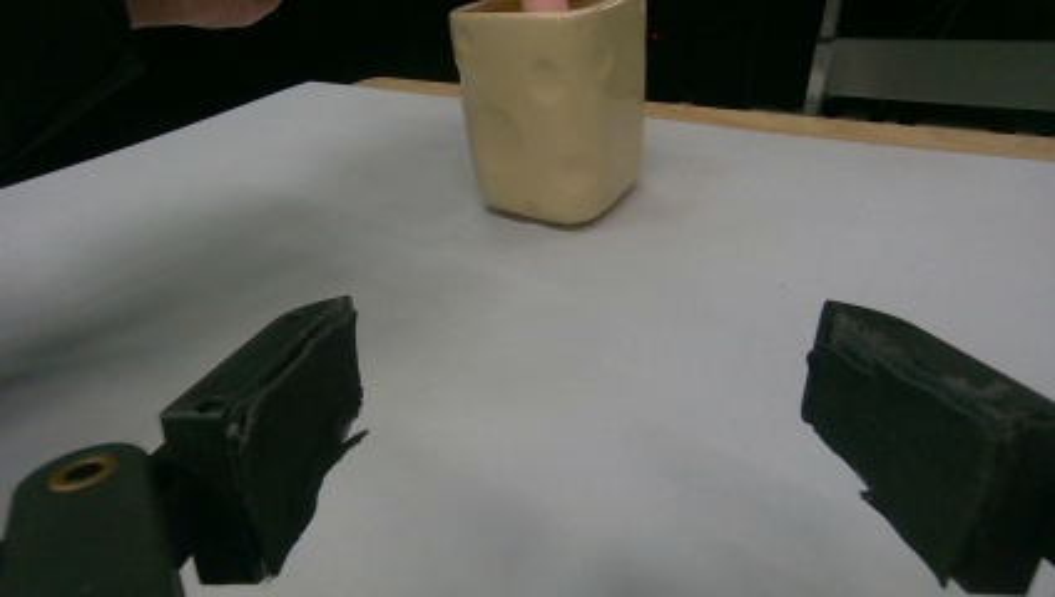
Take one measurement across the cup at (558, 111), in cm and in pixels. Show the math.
Real size ≈ 9.9 cm
Edge pixels: (464, 111), (643, 111)
Size in the image = 643 − 464 = 179 px
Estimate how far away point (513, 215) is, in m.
0.325
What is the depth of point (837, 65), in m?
1.464
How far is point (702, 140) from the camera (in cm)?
39.0
